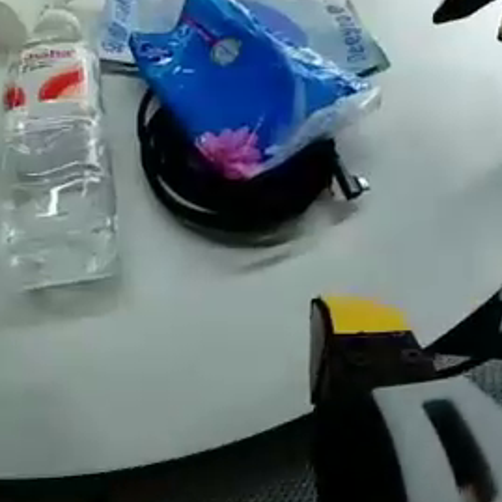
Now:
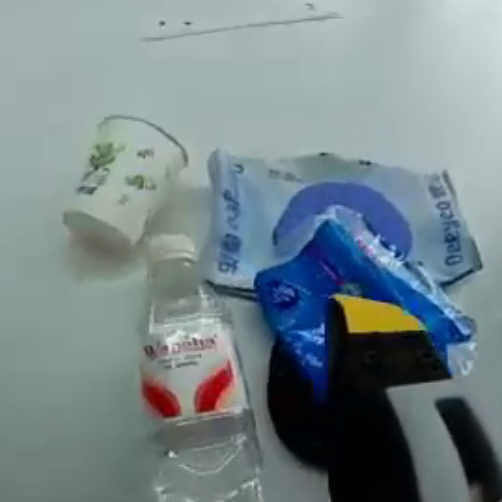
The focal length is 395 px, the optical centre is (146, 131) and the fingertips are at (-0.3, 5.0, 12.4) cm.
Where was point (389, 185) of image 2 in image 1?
[285, 5]
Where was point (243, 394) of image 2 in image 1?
[94, 100]
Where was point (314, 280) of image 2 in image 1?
[189, 43]
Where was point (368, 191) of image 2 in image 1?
[262, 7]
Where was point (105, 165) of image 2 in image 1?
out of view
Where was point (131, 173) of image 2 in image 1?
out of view
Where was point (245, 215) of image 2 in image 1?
[134, 14]
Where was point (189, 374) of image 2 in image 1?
[40, 73]
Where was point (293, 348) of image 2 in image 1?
[162, 88]
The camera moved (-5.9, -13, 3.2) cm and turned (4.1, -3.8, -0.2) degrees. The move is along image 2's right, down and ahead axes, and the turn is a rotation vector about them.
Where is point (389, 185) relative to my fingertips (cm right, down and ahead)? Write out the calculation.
In image 1: (285, 5)
Lens distortion: too large to triangulate
Depth by eye ≈ 27.9 cm
Right of the camera ≈ 20.0 cm
Down from the camera ≈ 4.5 cm
Offset = (right, down, depth) - fingertips = (20.0, 4.5, 27.9) - (-0.3, 5.0, 12.4) = (20.3, -0.5, 15.5) cm
Would the fingertips close on that exact spot? no
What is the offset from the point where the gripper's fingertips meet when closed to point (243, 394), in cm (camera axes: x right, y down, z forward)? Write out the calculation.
In image 1: (94, 100)
Lens distortion: too large to triangulate
Depth by eye ≈ 15.7 cm
Right of the camera ≈ 4.7 cm
Down from the camera ≈ 12.8 cm
Offset = (right, down, depth) - fingertips = (4.7, 12.8, 15.7) - (-0.3, 5.0, 12.4) = (5.0, 7.8, 3.3) cm
Would the fingertips close on that exact spot? no
